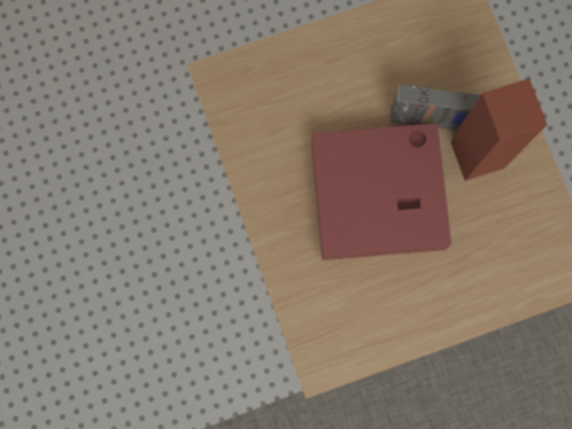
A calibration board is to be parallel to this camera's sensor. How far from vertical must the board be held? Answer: 77 degrees.
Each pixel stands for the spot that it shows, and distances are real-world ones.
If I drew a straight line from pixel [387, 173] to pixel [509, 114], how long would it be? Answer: 16.1 cm.
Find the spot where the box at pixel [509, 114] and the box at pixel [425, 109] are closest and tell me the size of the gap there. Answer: 0.5 cm.
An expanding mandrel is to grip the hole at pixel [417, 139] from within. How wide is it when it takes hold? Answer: 2.0 cm.
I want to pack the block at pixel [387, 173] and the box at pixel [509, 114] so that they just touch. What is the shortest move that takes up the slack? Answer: 2.1 cm.
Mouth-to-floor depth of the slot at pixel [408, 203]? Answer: 1.5 cm.
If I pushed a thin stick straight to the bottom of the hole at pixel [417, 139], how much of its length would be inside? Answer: 1.0 cm.
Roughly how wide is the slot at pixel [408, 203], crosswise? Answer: 1.3 cm.
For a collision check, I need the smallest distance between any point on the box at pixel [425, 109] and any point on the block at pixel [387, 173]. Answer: 0.7 cm.
